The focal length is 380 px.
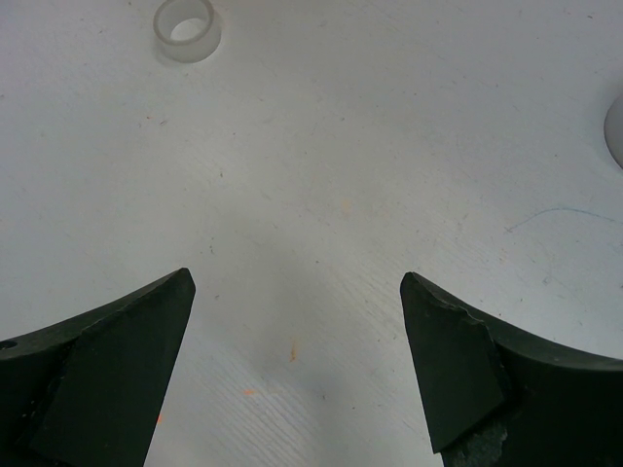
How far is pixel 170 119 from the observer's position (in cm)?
29.7

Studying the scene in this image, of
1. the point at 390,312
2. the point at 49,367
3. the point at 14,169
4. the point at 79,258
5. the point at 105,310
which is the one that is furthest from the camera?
the point at 14,169

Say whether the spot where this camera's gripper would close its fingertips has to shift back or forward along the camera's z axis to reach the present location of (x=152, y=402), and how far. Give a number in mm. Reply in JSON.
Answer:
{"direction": "back", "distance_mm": 35}

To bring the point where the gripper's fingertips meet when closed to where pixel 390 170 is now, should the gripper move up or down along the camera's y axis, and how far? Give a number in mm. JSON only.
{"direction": "up", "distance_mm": 66}

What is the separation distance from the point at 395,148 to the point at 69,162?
250 mm

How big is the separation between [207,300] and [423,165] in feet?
0.59

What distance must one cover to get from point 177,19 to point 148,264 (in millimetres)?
209

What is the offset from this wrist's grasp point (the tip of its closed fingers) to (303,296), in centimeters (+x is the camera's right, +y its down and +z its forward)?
(0.1, 2.2, 10.6)

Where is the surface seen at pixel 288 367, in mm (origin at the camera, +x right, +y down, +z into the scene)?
(-15, 82, 245)

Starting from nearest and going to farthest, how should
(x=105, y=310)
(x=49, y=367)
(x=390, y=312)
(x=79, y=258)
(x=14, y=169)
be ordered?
(x=49, y=367), (x=105, y=310), (x=390, y=312), (x=79, y=258), (x=14, y=169)

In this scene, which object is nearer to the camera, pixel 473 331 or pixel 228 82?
pixel 473 331

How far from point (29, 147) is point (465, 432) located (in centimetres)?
35.4

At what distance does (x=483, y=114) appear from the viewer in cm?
28.1

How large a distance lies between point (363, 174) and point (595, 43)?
20.8cm

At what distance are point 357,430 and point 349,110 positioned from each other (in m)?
0.22

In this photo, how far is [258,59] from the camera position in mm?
305

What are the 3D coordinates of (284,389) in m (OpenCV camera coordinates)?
(-0.017, 0.096, 0.242)

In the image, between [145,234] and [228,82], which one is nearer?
[145,234]

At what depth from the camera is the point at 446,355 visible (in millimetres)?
103

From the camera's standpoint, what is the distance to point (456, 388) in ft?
0.32

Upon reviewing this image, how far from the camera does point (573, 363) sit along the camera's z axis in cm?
6.5

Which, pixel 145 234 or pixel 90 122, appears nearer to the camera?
pixel 145 234

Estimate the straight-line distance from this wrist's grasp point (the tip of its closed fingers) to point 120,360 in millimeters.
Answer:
70

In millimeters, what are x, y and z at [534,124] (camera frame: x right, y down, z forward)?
(163, -84, 276)

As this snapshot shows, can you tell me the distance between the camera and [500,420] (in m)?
0.07

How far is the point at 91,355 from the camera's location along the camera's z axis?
8.2 cm

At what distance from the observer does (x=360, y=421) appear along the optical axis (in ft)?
0.77
